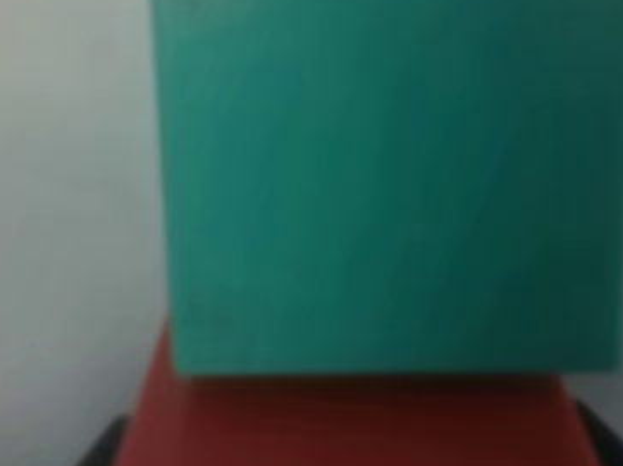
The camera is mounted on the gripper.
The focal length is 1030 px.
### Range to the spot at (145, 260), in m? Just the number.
0.134

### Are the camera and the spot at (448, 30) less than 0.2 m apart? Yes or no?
yes

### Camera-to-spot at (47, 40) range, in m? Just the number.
0.125

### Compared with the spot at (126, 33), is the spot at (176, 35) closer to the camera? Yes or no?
yes

